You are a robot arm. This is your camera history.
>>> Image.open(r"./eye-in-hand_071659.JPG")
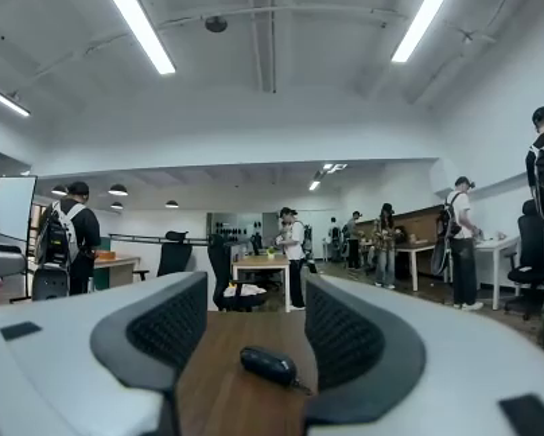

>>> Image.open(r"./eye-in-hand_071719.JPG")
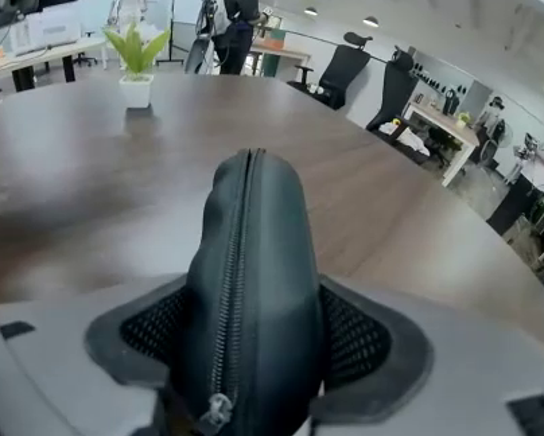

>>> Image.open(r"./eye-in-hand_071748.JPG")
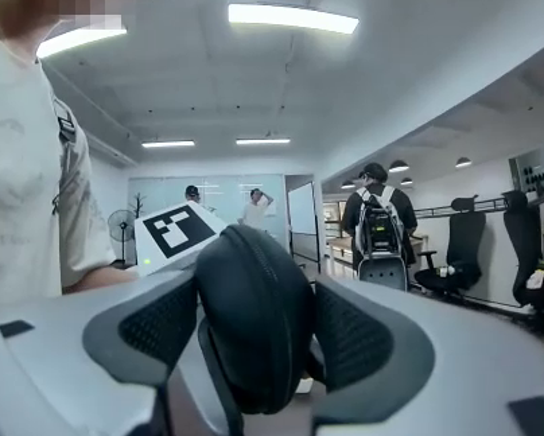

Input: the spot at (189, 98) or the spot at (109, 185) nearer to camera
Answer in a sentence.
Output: Of the spot at (189, 98) and the spot at (109, 185), the lower depth value goes to the spot at (189, 98).
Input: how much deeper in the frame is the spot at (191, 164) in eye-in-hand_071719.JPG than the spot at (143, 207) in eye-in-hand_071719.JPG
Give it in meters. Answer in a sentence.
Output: How much farther the spot at (191, 164) in eye-in-hand_071719.JPG is than the spot at (143, 207) in eye-in-hand_071719.JPG from the camera: 0.05 meters.
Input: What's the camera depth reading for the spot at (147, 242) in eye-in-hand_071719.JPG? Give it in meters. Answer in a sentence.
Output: Looking through the camera, the spot at (147, 242) in eye-in-hand_071719.JPG is about 0.15 meters away.
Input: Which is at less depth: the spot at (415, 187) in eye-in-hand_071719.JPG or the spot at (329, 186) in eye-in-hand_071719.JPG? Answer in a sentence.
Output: The spot at (415, 187) in eye-in-hand_071719.JPG and the spot at (329, 186) in eye-in-hand_071719.JPG differ in depth, and the closer of them is the spot at (329, 186) in eye-in-hand_071719.JPG.
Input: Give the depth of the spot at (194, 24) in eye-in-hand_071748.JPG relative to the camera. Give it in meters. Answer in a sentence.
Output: In camera coordinates, the spot at (194, 24) in eye-in-hand_071748.JPG has a depth of 1.80 meters.
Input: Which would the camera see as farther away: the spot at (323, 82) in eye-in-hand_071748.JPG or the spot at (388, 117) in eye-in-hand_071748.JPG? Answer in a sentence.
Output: Of the spot at (323, 82) in eye-in-hand_071748.JPG and the spot at (388, 117) in eye-in-hand_071748.JPG, the more distant from the viewpoint is the spot at (323, 82) in eye-in-hand_071748.JPG.
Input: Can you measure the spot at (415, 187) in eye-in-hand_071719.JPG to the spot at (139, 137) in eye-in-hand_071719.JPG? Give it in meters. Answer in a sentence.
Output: A string stretched from the spot at (415, 187) in eye-in-hand_071719.JPG to the spot at (139, 137) in eye-in-hand_071719.JPG would measure 0.47 meters.
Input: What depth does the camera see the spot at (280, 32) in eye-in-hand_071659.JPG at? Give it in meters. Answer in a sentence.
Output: The camera's distance to the spot at (280, 32) in eye-in-hand_071659.JPG comes out to 1.76 meters.
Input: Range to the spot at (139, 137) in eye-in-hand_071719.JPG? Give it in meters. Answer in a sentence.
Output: From where the picture was taken, the spot at (139, 137) in eye-in-hand_071719.JPG is about 0.23 meters away.
